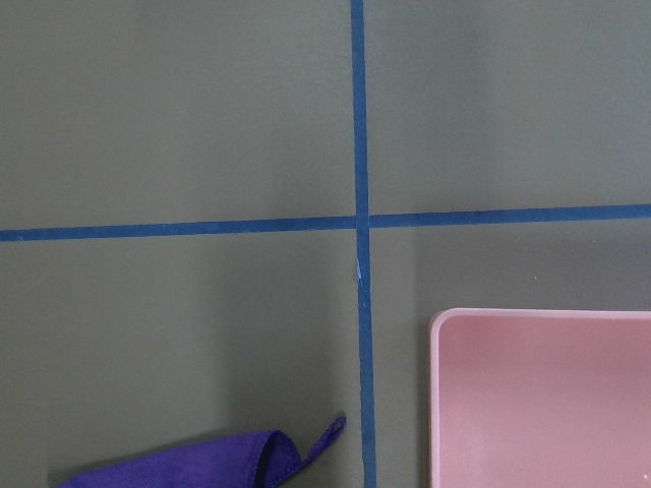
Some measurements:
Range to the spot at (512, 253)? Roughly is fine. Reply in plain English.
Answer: Close to 35 centimetres.
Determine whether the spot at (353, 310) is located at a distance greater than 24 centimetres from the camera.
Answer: yes
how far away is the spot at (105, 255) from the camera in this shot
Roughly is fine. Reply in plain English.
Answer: 39 centimetres, roughly.
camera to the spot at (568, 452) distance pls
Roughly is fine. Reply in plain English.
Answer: Depth: 34 centimetres.
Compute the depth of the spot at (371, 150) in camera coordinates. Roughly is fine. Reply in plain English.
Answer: 37 centimetres, roughly.
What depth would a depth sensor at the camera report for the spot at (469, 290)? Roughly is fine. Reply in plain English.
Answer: 36 centimetres or so.
